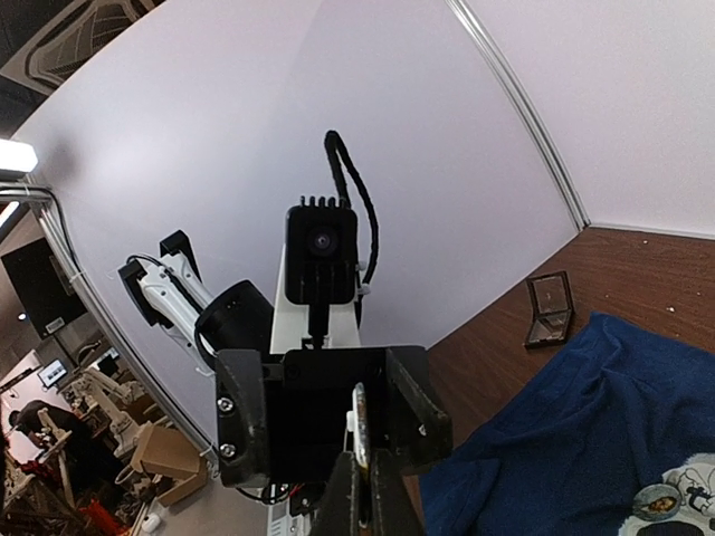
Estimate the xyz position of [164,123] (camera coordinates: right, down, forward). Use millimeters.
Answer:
(-394, -282, 648)

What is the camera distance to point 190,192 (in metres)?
0.68

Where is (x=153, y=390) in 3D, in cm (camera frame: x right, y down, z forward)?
(-45.5, 27.2, 70.9)

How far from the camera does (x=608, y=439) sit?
11.97 inches

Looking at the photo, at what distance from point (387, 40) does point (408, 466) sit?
30.85 inches

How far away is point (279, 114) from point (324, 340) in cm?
60.4

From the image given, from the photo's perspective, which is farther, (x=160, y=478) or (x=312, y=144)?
(x=160, y=478)

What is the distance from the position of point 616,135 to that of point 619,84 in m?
0.11

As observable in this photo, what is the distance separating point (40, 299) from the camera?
687 millimetres

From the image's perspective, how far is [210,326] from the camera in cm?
25.5

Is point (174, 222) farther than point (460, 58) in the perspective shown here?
No

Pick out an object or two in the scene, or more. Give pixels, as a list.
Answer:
- brooch (359, 429)

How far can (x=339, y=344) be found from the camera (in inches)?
7.92

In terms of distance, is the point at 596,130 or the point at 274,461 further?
the point at 596,130

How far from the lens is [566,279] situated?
1.770ft

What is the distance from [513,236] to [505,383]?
0.39 metres

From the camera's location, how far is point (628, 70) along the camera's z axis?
44.9 centimetres

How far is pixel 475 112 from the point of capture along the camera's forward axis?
745 mm
